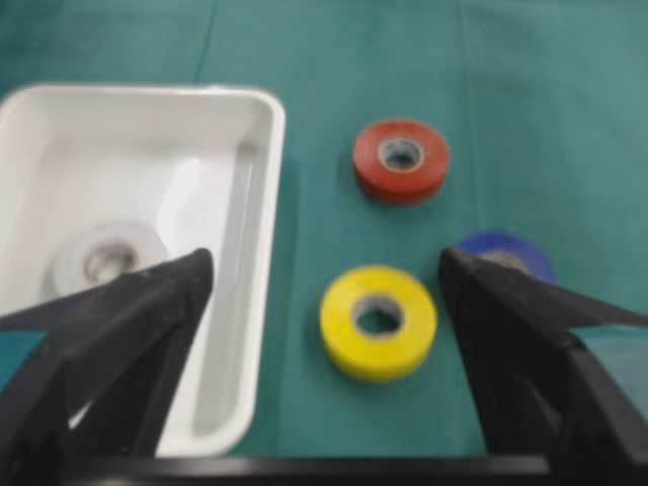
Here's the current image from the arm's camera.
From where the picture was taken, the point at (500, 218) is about 48 centimeters away.
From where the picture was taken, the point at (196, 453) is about 34 centimeters away.
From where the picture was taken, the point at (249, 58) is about 59 centimeters away.
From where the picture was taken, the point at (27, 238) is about 47 centimeters away.
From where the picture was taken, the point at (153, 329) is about 13 centimeters away.
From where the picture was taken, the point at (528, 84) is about 57 centimeters away.
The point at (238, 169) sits 51 centimeters from the camera.
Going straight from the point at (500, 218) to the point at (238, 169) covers 21 centimeters.
